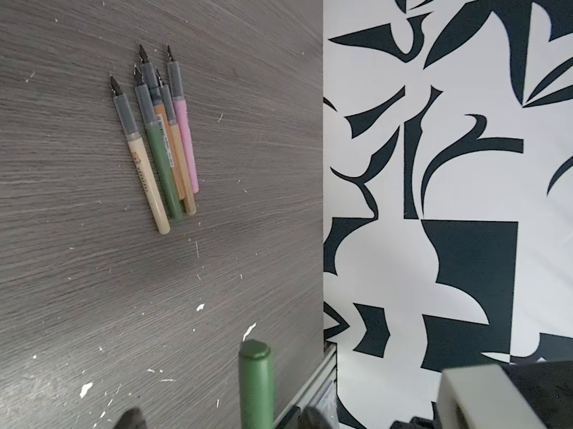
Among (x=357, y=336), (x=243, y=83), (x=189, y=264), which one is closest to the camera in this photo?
(x=189, y=264)

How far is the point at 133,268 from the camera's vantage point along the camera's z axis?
0.871 ft

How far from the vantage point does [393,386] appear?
28.56 inches

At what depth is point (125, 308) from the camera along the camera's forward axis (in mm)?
257

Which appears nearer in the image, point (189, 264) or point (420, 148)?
point (189, 264)

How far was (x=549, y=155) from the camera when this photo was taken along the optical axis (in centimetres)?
61.0

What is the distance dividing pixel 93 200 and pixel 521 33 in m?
0.659

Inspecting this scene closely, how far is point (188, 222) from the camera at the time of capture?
32.9cm

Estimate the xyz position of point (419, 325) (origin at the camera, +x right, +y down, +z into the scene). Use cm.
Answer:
(23.8, 19.5, 69.8)

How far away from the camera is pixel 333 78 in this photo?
2.375 feet

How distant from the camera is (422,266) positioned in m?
0.688

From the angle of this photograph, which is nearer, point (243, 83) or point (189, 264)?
point (189, 264)

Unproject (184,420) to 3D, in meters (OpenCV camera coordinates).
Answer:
(-0.102, 0.193, 0.325)

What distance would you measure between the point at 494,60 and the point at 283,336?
518mm

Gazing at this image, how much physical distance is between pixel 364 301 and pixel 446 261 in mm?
161

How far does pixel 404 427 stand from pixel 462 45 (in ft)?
1.996

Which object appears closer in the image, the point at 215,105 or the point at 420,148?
the point at 215,105

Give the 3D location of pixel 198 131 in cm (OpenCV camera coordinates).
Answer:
(-9.0, -7.8, 34.2)

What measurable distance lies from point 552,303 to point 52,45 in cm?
72.9

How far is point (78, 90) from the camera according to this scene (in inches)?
8.71

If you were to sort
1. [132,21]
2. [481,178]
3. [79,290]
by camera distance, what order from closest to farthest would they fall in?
[79,290] < [132,21] < [481,178]

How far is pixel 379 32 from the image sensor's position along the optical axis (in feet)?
2.253

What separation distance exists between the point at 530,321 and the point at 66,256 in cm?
68.9
